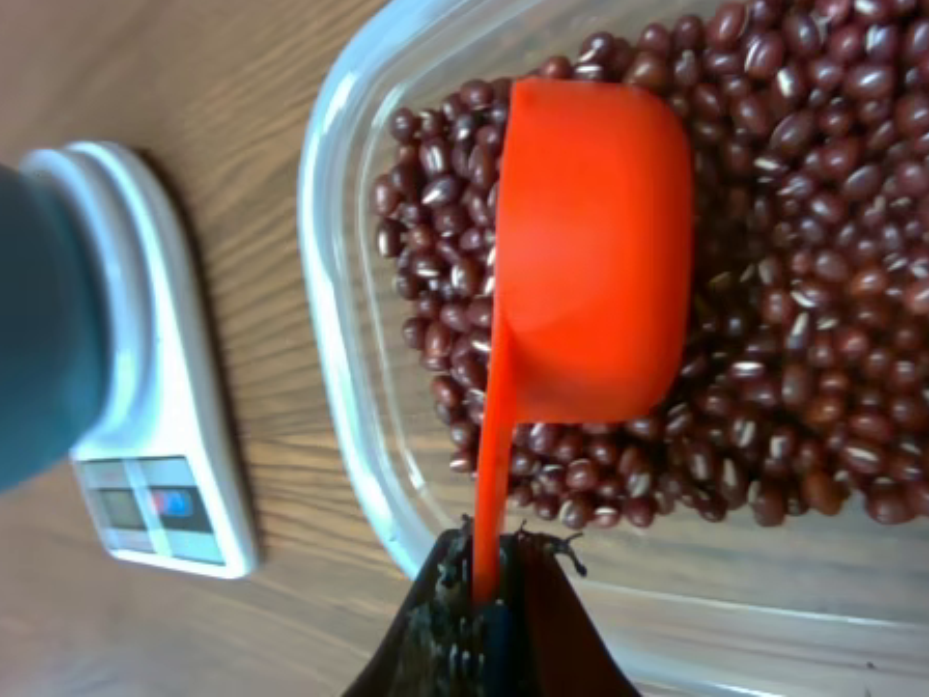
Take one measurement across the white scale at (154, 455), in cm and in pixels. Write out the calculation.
True size ≈ 21.3 cm
Edges: (84, 143), (178, 568)
Size in the image = √((178 − 84)² + (568 − 143)²) = 435 px
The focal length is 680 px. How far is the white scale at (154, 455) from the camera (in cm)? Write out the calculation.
Distance from the camera = focal length × true size ÷ size in the image = 680 × 21.3 ÷ 435 = 33.3 cm
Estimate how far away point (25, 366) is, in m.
0.260
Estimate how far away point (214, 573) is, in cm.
31.8
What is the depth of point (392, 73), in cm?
12.1
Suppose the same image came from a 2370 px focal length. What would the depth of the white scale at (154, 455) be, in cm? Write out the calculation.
Distance from the camera = focal length × true size ÷ size in the image = 2370 × 21.3 ÷ 435 = 116.0 cm
